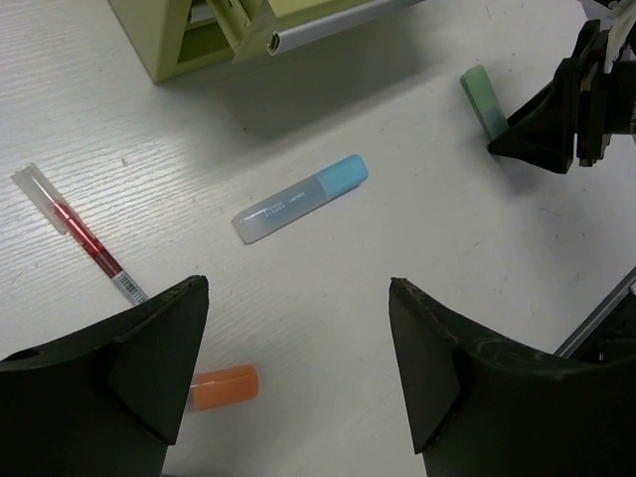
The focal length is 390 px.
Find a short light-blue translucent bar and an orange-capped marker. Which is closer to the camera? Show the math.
Short light-blue translucent bar: at (300, 198), depth: about 29.7 cm
Orange-capped marker: at (226, 386), depth: about 26.3 cm
Depths: 26.3 < 29.7
Closer to the camera: orange-capped marker
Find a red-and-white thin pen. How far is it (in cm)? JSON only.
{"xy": [84, 238], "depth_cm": 24.2}
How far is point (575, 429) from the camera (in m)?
0.050
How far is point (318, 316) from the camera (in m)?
0.310
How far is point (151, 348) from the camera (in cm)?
9.8
